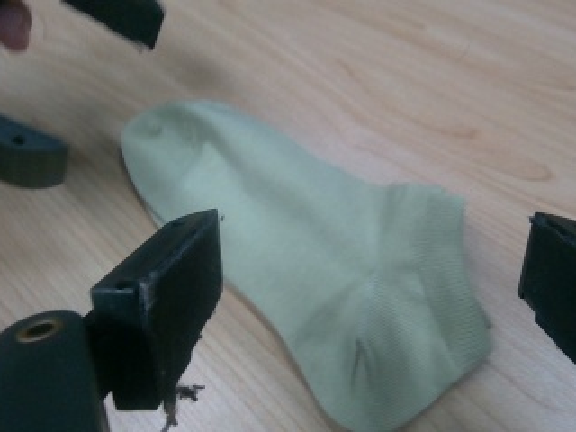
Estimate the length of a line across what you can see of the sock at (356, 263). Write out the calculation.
Real size: about 16.9 cm
Endpoints: (215, 104), (458, 378)
Size in pixels = sqrt((458 - 215)^2 + (378 - 104)^2) = 366 px
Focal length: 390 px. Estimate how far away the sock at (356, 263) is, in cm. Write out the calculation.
Depth = focal length * real size / size in pixels = 390 * 16.9 / 366 = 18.0 cm
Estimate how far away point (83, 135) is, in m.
0.229
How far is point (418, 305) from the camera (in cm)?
15.3
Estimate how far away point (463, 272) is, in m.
0.152
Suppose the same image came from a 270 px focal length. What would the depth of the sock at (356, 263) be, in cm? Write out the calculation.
Depth = focal length * real size / size in pixels = 270 * 16.9 / 366 = 12.5 cm
